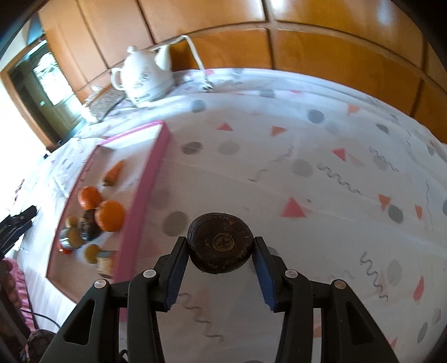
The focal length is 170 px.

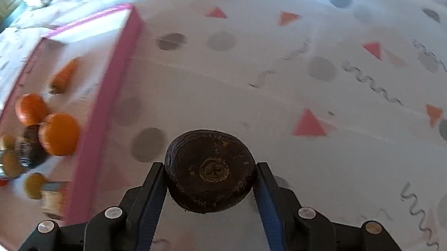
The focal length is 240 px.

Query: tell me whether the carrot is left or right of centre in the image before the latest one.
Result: Left
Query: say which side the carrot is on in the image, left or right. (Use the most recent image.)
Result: Left
